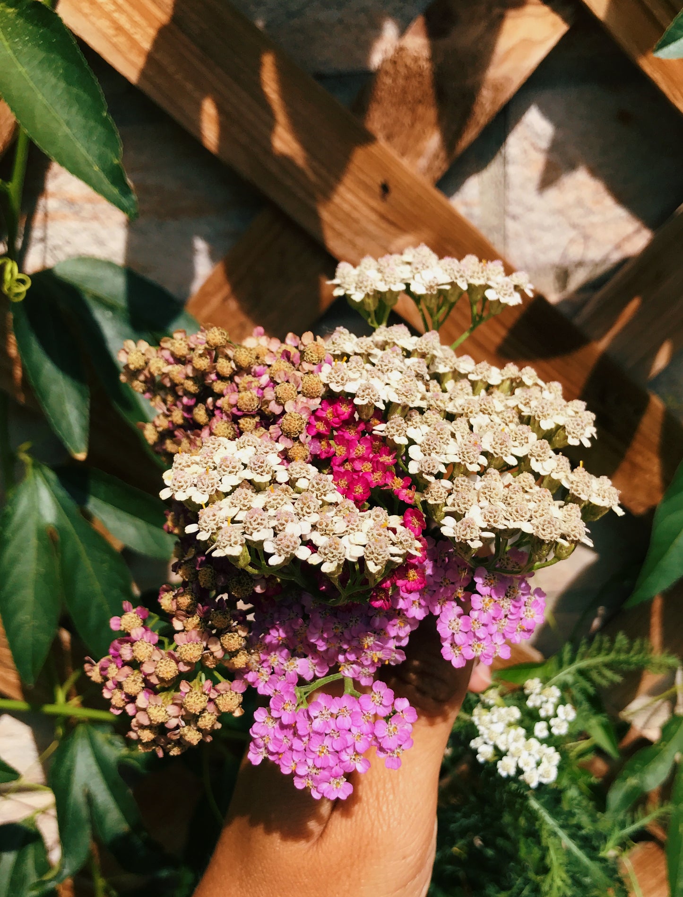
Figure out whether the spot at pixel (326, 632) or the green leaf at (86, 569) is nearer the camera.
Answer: spot at pixel (326, 632)
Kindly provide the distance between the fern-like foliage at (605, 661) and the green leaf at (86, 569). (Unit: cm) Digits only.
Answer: 19.8
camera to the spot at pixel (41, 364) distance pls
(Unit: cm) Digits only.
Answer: 28.4
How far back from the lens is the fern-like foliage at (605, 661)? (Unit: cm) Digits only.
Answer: 32.3
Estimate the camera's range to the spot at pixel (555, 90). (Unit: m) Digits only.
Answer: 0.313
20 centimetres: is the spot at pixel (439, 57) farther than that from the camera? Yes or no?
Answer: Yes
